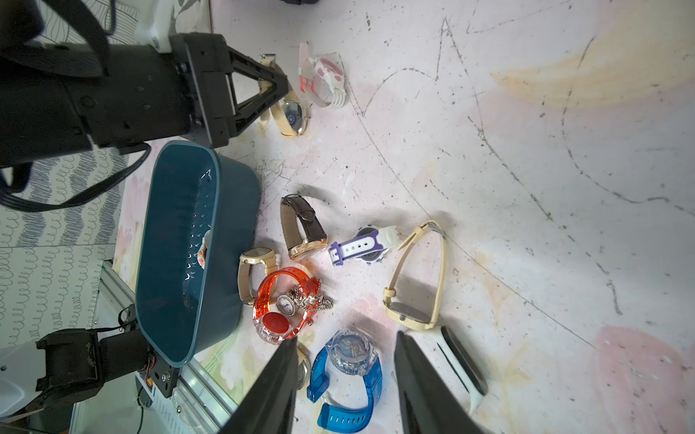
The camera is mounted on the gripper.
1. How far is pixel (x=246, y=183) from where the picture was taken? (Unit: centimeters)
29.3 centimeters
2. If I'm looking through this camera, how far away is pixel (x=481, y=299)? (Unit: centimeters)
18.3 centimeters
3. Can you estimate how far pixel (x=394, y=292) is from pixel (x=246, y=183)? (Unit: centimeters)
20.6 centimeters
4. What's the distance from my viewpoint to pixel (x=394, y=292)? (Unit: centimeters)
19.9 centimeters
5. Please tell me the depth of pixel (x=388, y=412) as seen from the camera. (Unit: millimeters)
215 millimeters
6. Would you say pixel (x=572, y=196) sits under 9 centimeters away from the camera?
No
